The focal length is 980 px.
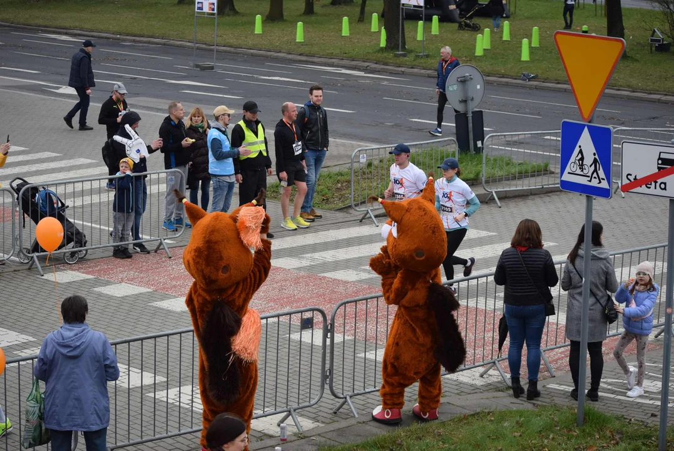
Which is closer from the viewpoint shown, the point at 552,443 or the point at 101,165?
the point at 552,443

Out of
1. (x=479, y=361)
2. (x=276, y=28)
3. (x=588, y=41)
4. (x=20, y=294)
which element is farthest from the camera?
(x=276, y=28)

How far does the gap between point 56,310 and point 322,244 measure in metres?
4.39

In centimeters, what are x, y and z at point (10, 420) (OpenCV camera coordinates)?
(-265, 159, 796)

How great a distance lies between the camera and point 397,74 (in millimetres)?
33719

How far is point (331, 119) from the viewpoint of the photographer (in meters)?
23.9

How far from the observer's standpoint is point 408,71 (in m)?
33.8

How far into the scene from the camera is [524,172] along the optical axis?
18.0 metres

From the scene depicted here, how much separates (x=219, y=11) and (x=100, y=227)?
122ft

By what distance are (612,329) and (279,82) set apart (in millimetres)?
20646

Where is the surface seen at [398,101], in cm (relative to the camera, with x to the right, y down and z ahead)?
(171, -346, 2725)

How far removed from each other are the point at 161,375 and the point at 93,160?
1081cm

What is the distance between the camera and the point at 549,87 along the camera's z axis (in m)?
30.6

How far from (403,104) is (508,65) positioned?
869cm

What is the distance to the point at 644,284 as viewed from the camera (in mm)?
8805

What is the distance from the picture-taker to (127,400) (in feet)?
26.7

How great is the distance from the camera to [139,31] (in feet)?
144

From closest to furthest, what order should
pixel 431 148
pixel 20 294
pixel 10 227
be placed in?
pixel 20 294, pixel 10 227, pixel 431 148

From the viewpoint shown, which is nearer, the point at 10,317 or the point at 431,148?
the point at 10,317

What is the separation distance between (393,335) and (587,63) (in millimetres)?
2551

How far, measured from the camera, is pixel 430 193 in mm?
7953

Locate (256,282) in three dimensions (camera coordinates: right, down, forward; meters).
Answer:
(-0.58, 0.40, 6.97)
